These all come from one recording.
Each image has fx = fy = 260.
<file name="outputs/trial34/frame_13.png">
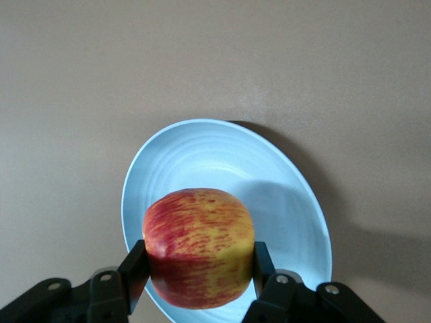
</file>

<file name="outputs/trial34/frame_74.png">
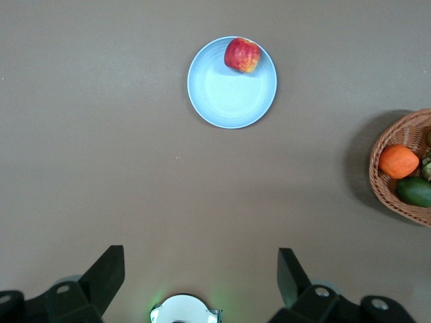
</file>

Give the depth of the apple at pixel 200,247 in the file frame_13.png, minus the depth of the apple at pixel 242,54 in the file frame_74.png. -0.391 meters
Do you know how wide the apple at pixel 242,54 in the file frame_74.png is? 0.071 meters
